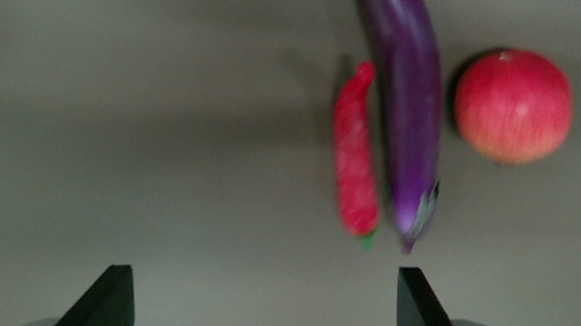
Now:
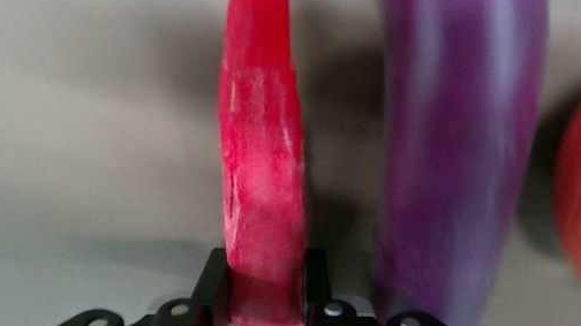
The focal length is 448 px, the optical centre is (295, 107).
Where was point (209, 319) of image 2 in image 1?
on the gripper
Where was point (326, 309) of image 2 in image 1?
on the gripper
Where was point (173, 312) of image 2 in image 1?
on the gripper
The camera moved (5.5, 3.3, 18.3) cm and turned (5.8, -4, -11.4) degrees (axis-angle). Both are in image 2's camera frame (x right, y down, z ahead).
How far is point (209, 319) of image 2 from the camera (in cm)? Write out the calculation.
Same point in image 1: it moves with the camera, so can't triangulate
Estimated depth ~ 12.4 cm
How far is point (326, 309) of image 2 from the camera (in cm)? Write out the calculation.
Same point in image 1: it moves with the camera, so can't triangulate
Estimated depth ~ 11.7 cm
